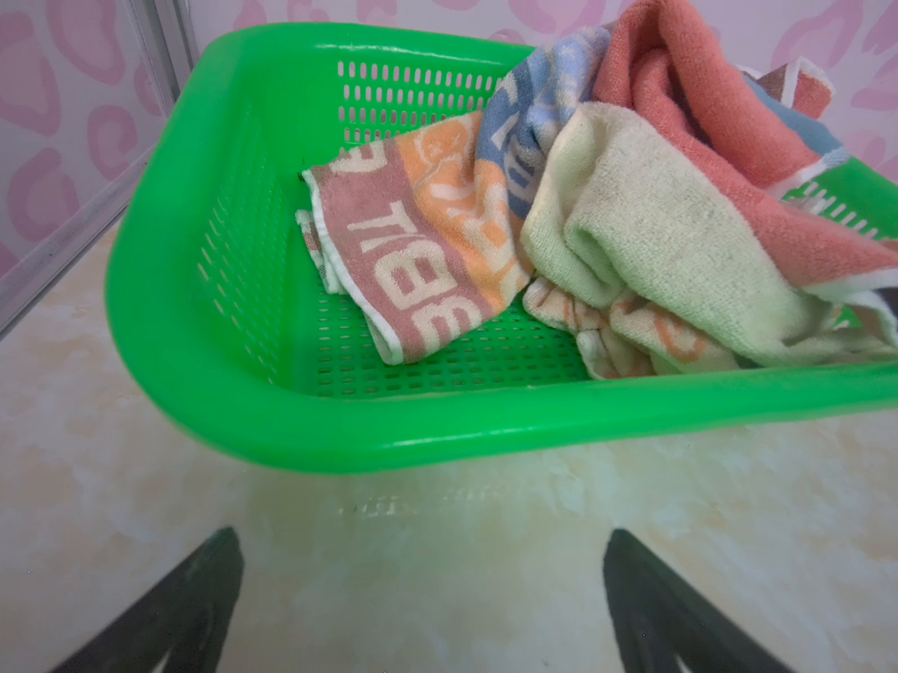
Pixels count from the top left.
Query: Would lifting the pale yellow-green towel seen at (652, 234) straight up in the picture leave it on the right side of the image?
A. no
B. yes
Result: B
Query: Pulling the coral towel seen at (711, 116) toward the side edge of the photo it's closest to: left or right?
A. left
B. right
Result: B
